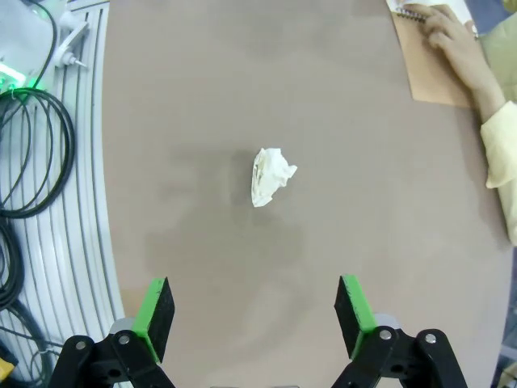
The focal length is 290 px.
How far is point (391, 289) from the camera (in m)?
0.324
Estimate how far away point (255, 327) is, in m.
0.299
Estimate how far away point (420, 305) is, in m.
0.332
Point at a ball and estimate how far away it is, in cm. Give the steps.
Pixel: (271, 176)
Endpoints: (254, 164), (278, 189)
Span in pixels = sqrt((278 - 254)**2 + (189 - 164)**2) = 35 px
Real span ~ 3.4 cm
Distance = focal length * real span / span in pixels = 290 * 3.4 / 35 = 28.2 cm
